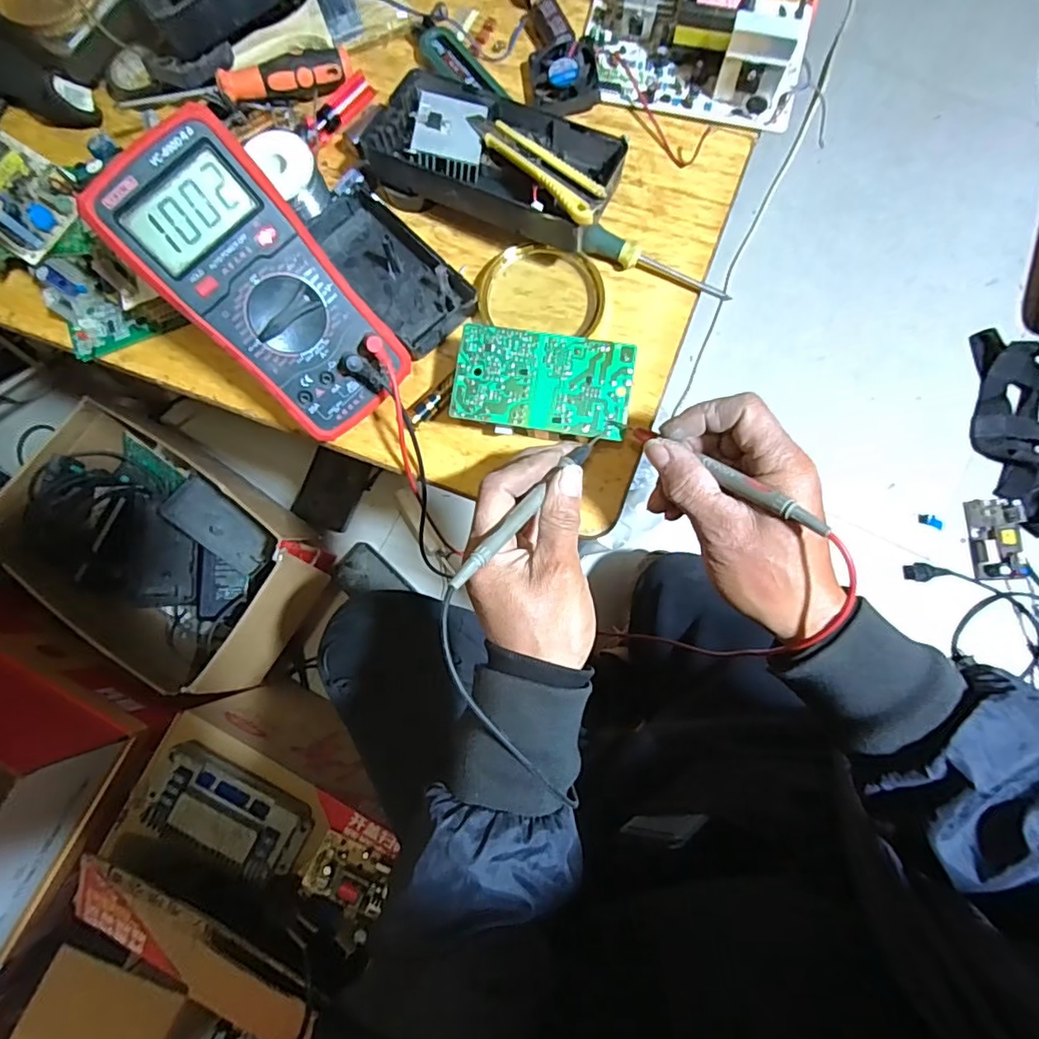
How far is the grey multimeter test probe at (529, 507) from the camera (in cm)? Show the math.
Edges: (590, 441), (448, 591)
Physical span across the view: about 11.9 cm
Span in the image = sqrt((590 - 448)^2 + (591 - 441)^2) = 207 px
Focal length: about 580 px
Depth = focal length * physical span / span in the image = 580 * 11.9 / 207 = 33.3 cm
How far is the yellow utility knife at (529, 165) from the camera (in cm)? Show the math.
Edges: (471, 119), (595, 219)
Physical span across the view: about 10.6 cm
Span in the image = sqrt((595 - 471)^2 + (219 - 119)^2) = 159 px
Depth = focal length * physical span / span in the image = 580 * 10.6 / 159 = 38.7 cm
